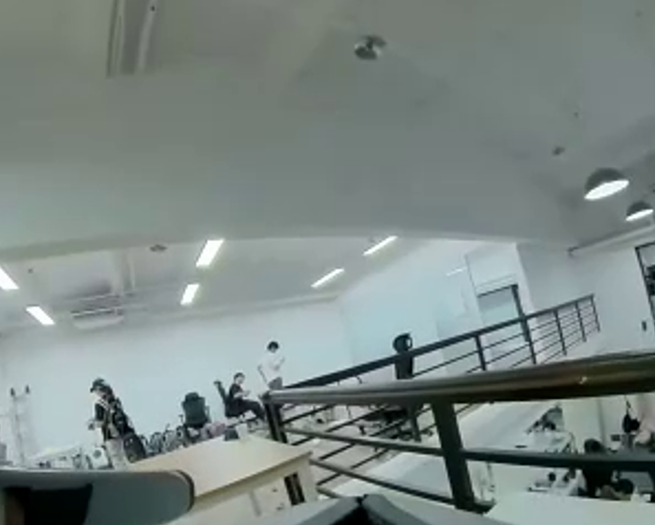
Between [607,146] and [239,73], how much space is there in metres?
5.14

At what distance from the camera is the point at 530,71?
121.40 inches

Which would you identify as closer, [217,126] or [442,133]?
[217,126]

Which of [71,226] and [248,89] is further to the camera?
[248,89]

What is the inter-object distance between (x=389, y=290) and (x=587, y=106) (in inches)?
182.01

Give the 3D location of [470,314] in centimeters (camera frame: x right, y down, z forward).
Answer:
(260.3, 88.3, 566.4)

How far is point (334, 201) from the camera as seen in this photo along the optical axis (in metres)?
2.90

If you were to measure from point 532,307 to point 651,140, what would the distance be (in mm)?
3388

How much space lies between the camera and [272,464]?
50.83 inches

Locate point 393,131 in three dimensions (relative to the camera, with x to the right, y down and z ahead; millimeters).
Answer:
(664, -1393, 3462)

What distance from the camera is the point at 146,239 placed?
6.915 feet

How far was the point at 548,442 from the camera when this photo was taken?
12.861 ft

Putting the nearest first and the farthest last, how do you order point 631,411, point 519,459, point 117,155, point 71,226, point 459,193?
1. point 519,459
2. point 71,226
3. point 117,155
4. point 459,193
5. point 631,411

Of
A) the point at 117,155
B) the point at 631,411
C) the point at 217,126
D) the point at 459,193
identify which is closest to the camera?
the point at 117,155

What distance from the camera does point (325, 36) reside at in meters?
2.58

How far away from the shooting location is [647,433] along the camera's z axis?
14.288 ft

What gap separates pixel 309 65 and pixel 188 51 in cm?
104.3

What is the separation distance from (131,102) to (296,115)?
1.29 m

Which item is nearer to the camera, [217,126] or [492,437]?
[217,126]

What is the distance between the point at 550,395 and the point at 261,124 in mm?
2705

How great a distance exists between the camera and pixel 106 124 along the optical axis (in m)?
2.07

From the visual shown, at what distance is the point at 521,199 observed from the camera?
15.644ft

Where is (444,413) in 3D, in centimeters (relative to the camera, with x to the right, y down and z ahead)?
(34.1, 43.7, 86.7)
